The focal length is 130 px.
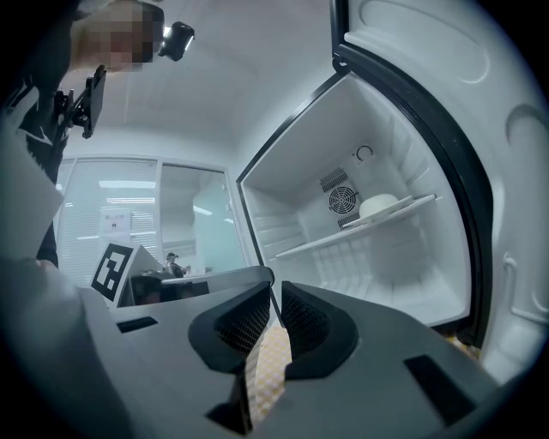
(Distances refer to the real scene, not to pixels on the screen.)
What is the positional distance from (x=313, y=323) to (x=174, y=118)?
2.580 m

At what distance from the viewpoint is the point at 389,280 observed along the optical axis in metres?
0.245

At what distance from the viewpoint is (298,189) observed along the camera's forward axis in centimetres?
47.5

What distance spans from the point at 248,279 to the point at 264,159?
11.09 inches

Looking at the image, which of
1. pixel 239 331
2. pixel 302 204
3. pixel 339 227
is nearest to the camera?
pixel 239 331

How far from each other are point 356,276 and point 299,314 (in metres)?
0.368

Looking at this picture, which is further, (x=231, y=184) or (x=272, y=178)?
(x=231, y=184)

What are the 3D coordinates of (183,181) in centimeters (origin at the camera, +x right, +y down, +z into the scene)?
(-115.9, -47.9, 140.6)

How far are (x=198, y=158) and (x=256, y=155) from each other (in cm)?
172.1

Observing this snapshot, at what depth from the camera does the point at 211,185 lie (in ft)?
5.435

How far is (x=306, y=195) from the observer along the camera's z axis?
0.453 meters

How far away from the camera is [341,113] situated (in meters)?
0.212

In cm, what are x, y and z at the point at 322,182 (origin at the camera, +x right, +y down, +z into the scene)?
(15.5, -12.3, 40.6)

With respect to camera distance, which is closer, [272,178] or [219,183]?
[272,178]

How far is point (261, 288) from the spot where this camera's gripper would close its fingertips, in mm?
13

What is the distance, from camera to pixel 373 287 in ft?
0.868

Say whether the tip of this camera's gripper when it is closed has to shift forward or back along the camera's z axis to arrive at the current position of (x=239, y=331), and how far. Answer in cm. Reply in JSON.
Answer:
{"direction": "back", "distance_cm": 3.9}

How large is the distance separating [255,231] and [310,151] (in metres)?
0.261

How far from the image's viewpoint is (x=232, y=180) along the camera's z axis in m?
1.807

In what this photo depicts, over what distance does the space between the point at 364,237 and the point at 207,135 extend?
2408mm

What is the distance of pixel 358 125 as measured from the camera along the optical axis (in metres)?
0.244

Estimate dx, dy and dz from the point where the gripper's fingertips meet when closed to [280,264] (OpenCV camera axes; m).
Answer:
(0.023, 0.071, 0.238)

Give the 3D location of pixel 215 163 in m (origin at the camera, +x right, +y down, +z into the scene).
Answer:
(-0.856, -0.808, 1.695)

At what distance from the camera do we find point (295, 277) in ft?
1.168

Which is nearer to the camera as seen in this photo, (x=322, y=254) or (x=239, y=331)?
(x=239, y=331)

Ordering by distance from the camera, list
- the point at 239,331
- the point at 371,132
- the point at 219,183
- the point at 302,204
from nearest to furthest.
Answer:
1. the point at 239,331
2. the point at 371,132
3. the point at 302,204
4. the point at 219,183

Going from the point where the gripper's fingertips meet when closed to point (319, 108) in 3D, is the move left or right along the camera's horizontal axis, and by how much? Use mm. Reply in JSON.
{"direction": "right", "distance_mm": 92}
